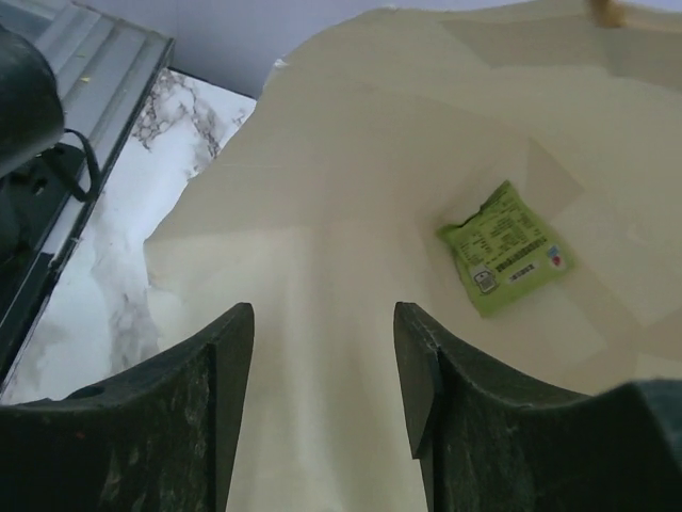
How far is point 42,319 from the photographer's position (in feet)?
0.78

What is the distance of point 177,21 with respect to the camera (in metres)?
0.41

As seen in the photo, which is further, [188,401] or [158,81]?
[158,81]

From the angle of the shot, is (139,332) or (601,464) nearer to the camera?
(601,464)

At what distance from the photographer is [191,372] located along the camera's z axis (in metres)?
0.09

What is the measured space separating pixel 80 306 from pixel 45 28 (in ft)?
0.91

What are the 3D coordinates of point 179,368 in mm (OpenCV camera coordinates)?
(-34, 23, 86)

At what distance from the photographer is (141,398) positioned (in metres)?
0.07

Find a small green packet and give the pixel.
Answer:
(506, 258)

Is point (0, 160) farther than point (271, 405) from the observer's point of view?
No

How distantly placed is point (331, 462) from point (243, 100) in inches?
13.70

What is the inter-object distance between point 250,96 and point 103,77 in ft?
0.50

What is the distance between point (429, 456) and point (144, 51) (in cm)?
44.1

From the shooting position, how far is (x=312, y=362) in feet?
0.82

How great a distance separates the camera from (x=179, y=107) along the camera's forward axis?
0.38 meters

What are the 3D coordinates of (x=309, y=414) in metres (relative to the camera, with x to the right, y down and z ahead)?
(-0.019, 0.089, 0.238)

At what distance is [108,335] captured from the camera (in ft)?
0.81

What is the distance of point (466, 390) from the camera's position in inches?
2.84
